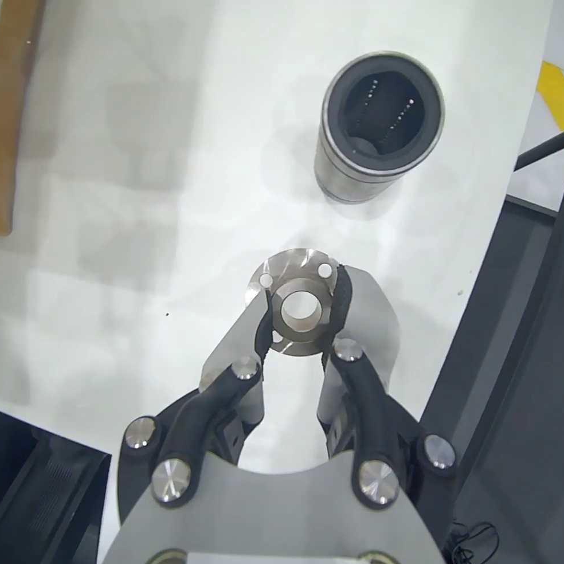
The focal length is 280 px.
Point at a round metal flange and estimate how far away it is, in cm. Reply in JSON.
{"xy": [297, 270], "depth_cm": 12.5}
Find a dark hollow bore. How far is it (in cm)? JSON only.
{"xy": [384, 108], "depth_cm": 12.8}
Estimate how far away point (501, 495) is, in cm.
40.0
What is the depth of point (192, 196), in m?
0.191
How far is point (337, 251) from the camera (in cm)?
18.8
